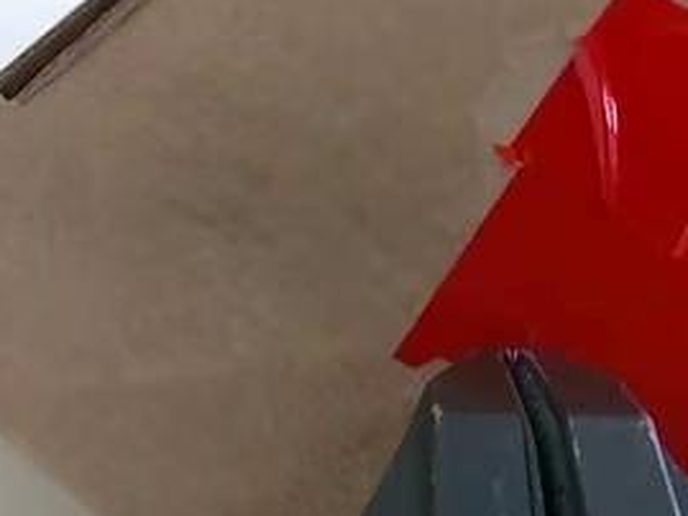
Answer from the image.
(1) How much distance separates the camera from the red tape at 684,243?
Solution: 10.7 centimeters, roughly.
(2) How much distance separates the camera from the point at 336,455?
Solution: 9.7 centimeters, roughly.
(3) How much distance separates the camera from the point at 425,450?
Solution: 8.1 centimeters, roughly.
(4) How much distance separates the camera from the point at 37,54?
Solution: 11.5 centimeters, roughly.
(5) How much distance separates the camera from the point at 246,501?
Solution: 9.4 centimeters, roughly.
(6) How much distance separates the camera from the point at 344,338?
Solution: 10.2 centimeters, roughly.
